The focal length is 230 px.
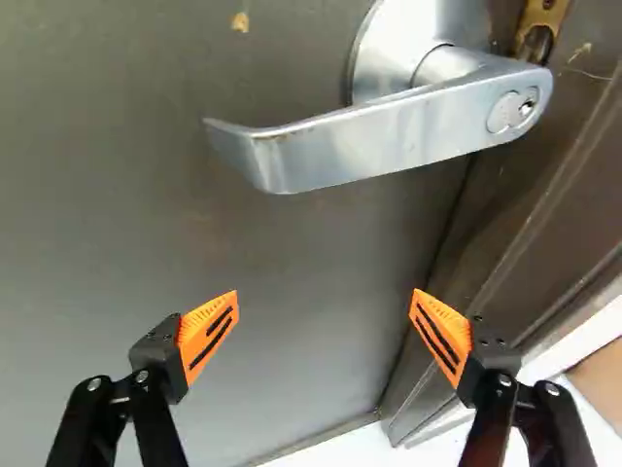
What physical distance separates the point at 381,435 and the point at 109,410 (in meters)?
0.936

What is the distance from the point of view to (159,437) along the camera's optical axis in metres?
0.081

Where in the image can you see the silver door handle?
[389,135]

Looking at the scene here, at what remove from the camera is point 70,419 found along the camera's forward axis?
8.4cm

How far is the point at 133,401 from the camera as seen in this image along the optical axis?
95mm

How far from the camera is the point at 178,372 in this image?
0.116 meters

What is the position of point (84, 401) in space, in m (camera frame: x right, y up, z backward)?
(-0.098, -0.065, -0.092)

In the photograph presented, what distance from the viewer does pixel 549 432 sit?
0.085 meters

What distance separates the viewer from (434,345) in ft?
0.483

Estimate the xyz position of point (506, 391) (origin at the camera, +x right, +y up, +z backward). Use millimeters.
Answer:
(80, -63, -98)

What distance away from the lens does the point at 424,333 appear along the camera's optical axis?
0.164m

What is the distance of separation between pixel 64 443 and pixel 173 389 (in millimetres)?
42

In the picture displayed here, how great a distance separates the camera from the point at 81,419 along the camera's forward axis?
85mm
